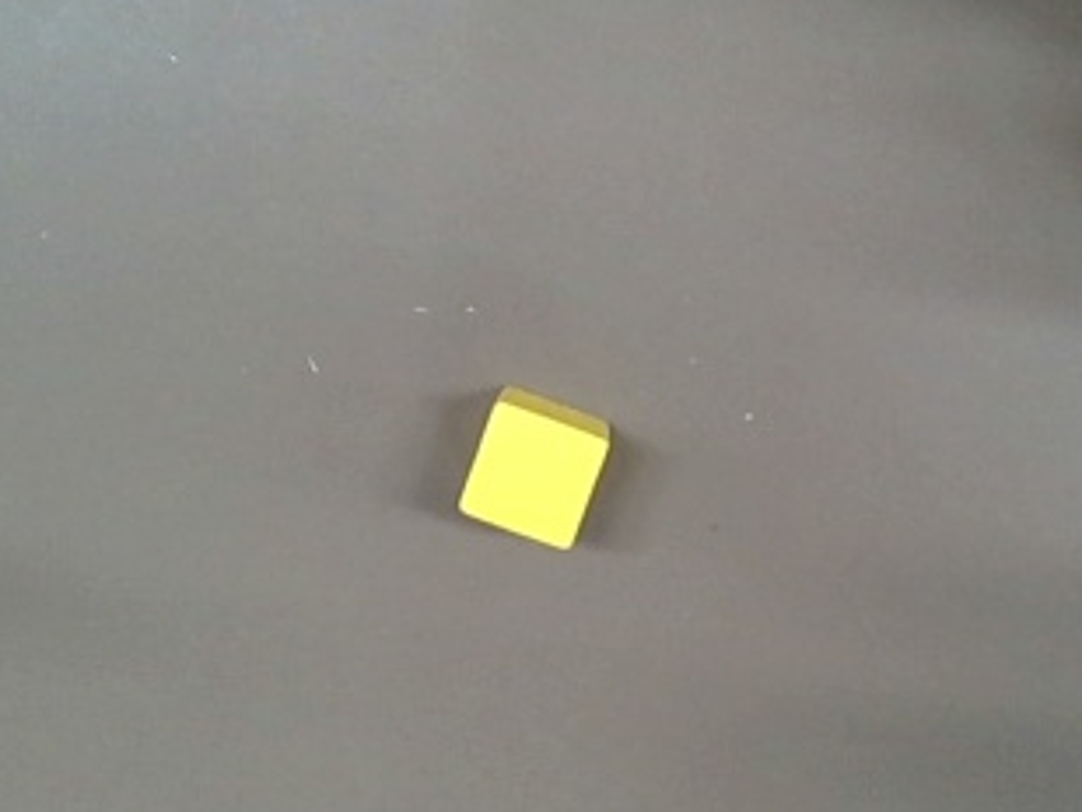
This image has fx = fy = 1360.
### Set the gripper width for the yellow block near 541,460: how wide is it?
roughly 5 cm

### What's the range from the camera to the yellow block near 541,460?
roughly 55 cm

